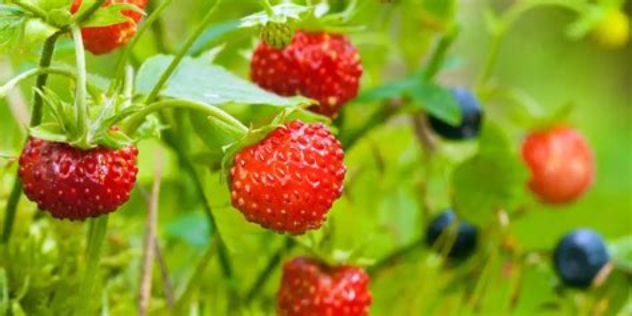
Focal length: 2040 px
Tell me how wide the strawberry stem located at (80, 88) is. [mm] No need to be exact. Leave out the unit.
1

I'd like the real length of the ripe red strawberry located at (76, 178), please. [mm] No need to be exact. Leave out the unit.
12

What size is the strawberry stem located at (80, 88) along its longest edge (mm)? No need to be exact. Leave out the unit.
12

